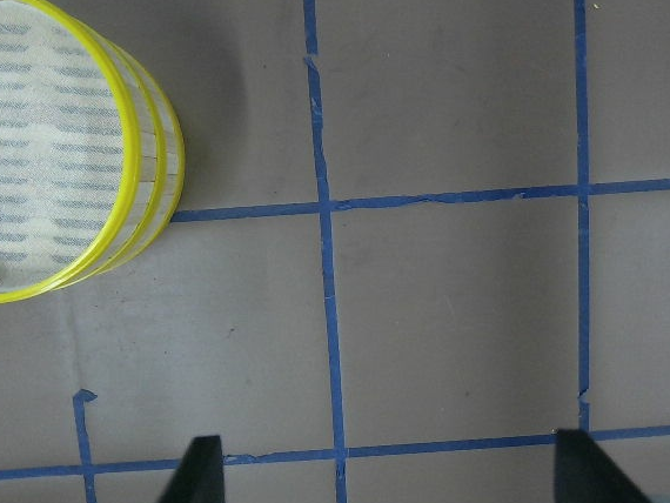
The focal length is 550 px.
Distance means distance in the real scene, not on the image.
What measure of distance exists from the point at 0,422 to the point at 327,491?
32.1 centimetres

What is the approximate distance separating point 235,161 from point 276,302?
0.134 meters

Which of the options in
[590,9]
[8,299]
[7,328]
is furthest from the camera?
[7,328]

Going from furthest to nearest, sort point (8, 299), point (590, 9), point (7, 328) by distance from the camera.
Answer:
point (7, 328) > point (590, 9) > point (8, 299)

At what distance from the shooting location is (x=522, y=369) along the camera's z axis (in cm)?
51.6

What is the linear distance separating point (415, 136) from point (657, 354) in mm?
309

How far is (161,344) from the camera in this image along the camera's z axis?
51.6cm

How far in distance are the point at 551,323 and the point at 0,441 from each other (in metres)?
0.538

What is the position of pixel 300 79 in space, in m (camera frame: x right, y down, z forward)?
(-0.031, -0.152, 0.482)

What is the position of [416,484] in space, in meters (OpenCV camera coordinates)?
(0.079, 0.227, 0.532)

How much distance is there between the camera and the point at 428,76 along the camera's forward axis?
1.577ft

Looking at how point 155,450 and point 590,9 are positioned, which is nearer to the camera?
point 590,9

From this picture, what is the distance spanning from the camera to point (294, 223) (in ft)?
1.640

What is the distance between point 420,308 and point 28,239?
33.0 centimetres

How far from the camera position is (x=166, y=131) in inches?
17.40

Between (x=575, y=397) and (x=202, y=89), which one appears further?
(x=575, y=397)

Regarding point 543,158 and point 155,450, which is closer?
point 543,158

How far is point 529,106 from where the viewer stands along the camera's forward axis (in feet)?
1.585

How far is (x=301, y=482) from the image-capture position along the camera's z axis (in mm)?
533

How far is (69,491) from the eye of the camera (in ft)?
1.762

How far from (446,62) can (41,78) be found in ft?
1.063

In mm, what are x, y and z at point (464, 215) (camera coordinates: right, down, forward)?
(119, -33, 497)

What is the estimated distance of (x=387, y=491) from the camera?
53.3 centimetres
